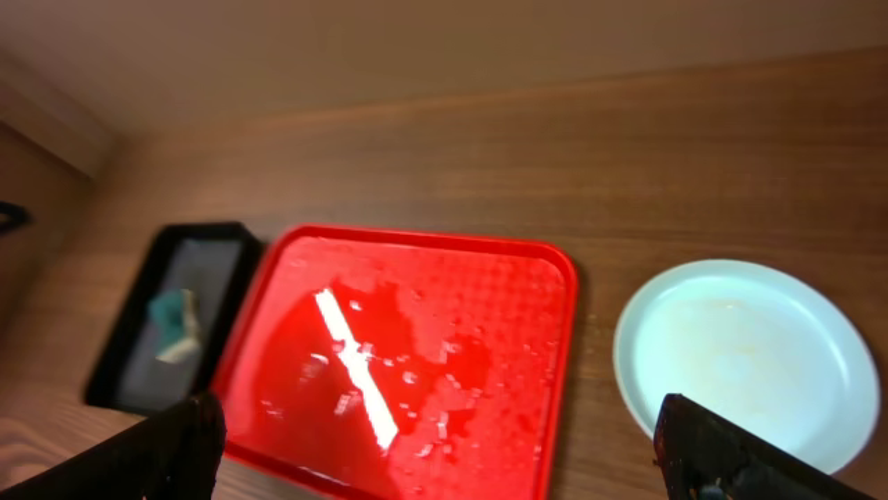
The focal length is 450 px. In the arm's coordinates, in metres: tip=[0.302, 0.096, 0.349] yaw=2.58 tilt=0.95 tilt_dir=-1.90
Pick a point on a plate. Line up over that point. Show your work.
Plate: at (736, 339)
Going straight down, the gripper lands at: (561, 467)
Offset right in the picture ≈ 0.161 m
Offset up in the picture ≈ 0.100 m
Picture right, in the arm's axes = (cos(yaw), sin(yaw)) = (cos(2.58), sin(2.58)) = (-0.846, 0.533)
Picture up, in the arm's axes = (-sin(yaw), cos(yaw)) = (-0.533, -0.846)
Move = offset right × picture right + offset up × picture up = 0.161 × (-0.846, 0.533) + 0.100 × (-0.533, -0.846) = (-0.190, 0.001) m
New position = tip + move = (0.302, 0.096) + (-0.190, 0.001) = (0.112, 0.097) m
Distance to move = √((-0.190)² + 0.001²) = 0.190 m
Lined up before moving (within 0.02 m)? 0.190 ≥ 0.02, so no
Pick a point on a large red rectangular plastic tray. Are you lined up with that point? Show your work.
Large red rectangular plastic tray: at (390, 381)
Going straight down, the gripper lands at: (561, 467)
Offset right in the picture ≈ -0.170 m
Offset up in the picture ≈ 0.084 m
Picture right, in the arm's axes = (cos(yaw), sin(yaw)) = (cos(2.58), sin(2.58)) = (-0.846, 0.533)
Picture up, in the arm's axes = (-sin(yaw), cos(yaw)) = (-0.533, -0.846)
Move = offset right × picture right + offset up × picture up = -0.170 × (-0.846, 0.533) + 0.084 × (-0.533, -0.846) = (0.099, -0.162) m
New position = tip + move = (0.302, 0.096) + (0.099, -0.162) = (0.401, -0.066) m
Distance to move = √(0.099² + (-0.162)²) = 0.190 m
Lined up (within 0.02 m)? 0.190 ≥ 0.02, so no
